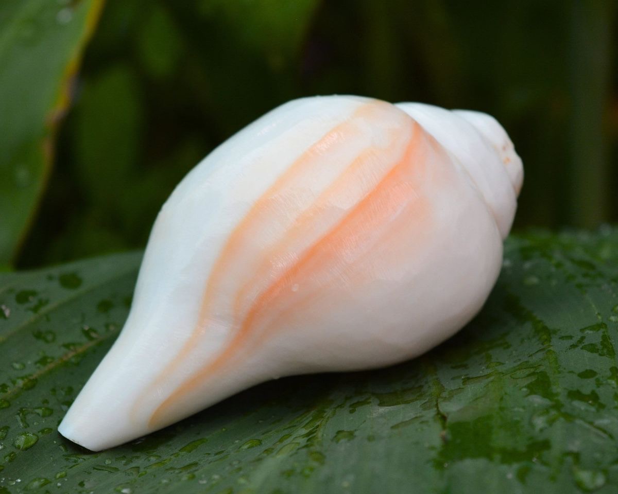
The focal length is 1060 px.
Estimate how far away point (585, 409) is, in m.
0.14
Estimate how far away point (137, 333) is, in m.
0.16
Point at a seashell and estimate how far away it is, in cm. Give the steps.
Position in the image: (307, 259)
Edge pixels: (58, 429), (507, 136)
Apparent size = sqrt((507 - 58)**2 + (429 - 136)**2) = 536 px
True size ~ 8.0 cm
Distance = focal length * true size / apparent size = 1060 * 8.0 / 536 = 15.8 cm
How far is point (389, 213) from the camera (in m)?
0.15
